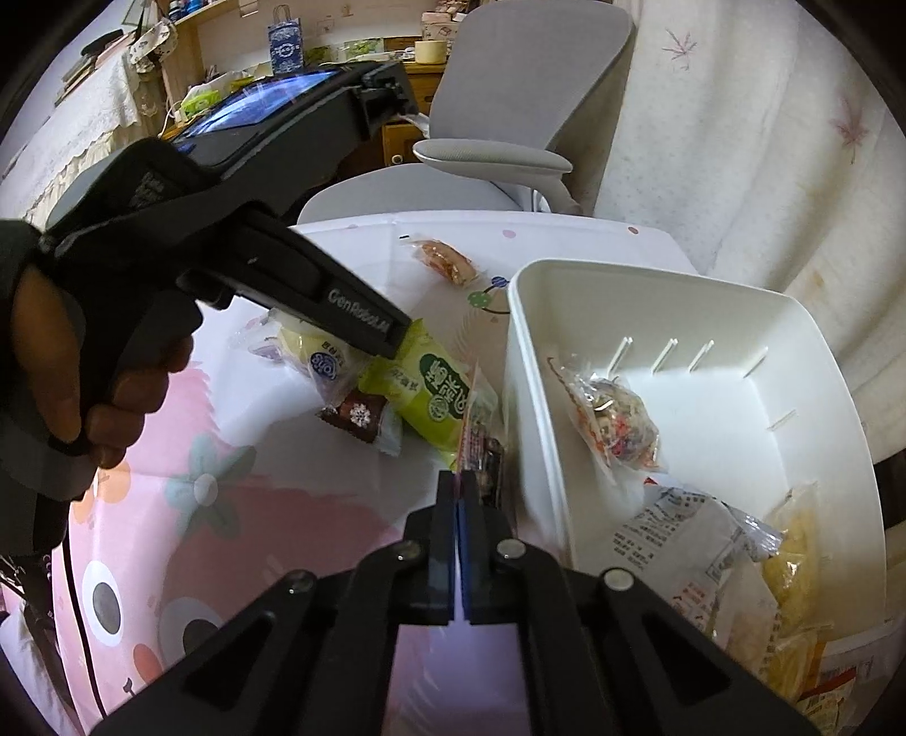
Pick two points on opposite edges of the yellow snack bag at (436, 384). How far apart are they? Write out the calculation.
Physical size ≈ 3.9 cm
Opposite edges: (406, 421), (456, 362)
Apparent size = √((456 − 406)² + (421 − 362)²) = 77 px
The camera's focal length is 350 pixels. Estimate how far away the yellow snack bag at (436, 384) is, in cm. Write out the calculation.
Distance from the camera = focal length × physical size ÷ apparent size = 350 × 3.9 ÷ 77 = 17.7 cm
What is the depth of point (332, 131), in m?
0.083
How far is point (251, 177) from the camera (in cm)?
6.6
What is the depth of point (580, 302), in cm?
16.6
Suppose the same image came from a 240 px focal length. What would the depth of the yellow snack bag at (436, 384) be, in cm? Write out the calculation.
Distance from the camera = focal length × physical size ÷ apparent size = 240 × 3.9 ÷ 77 = 12.2 cm
